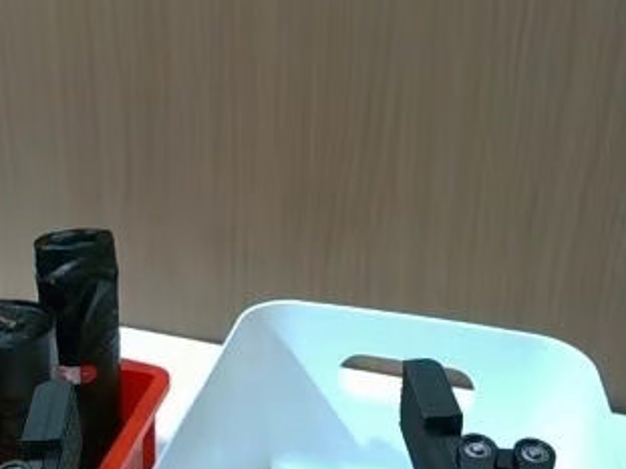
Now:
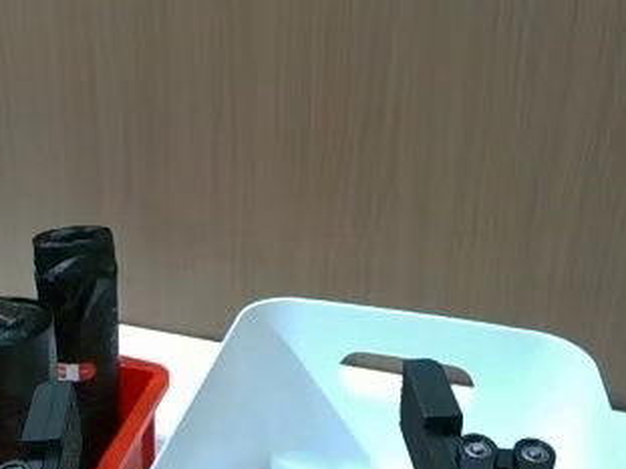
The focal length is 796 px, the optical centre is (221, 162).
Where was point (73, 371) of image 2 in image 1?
[74, 374]
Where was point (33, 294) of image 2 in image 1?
[34, 297]
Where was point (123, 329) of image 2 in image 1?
[124, 331]
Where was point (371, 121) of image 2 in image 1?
[371, 124]
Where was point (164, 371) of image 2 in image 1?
[164, 373]
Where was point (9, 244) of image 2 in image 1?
[10, 246]
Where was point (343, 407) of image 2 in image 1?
[343, 409]
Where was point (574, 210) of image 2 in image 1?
[574, 213]
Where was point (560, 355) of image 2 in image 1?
[561, 357]
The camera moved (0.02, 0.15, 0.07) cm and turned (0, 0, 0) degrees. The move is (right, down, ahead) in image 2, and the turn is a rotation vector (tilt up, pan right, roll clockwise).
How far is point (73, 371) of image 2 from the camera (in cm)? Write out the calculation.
Match in image 1: (74, 374)
Lens distortion: small
Without the rotation = (74, 374) rotated by (0, 0, 0) degrees = (74, 374)
Disparity in y = 374 - 371 = 3 px, too small to triangulate
Estimated depth ~ 43.7 cm
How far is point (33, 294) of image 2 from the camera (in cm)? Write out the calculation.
Match in image 1: (34, 297)
Lens distortion: small
Without the rotation = (34, 297) rotated by (0, 0, 0) degrees = (34, 297)
Disparity in y = 297 - 294 = 3 px, too small to triangulate
Estimated depth ~ 69.8 cm
